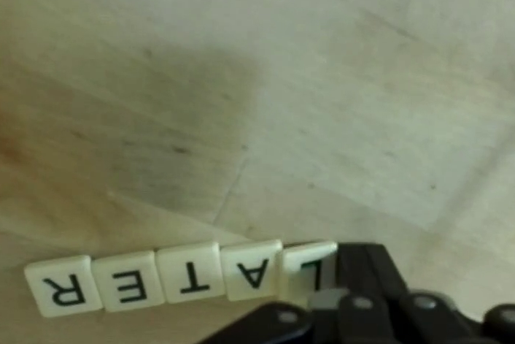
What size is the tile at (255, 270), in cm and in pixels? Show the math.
Real span ≈ 1.8 cm
Edge pixels: (223, 274), (280, 267)
Apparent span = √((280 − 223)² + (274 − 267)²) = 57 px
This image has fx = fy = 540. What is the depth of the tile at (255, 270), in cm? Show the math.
Depth = focal length × real span ÷ apparent span = 540 × 1.8 ÷ 57 = 17.1 cm
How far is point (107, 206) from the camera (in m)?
0.151
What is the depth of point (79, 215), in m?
0.151
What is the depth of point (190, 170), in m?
0.148
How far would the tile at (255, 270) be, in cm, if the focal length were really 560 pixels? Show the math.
Depth = focal length × real span ÷ apparent span = 560 × 1.8 ÷ 57 = 17.7 cm
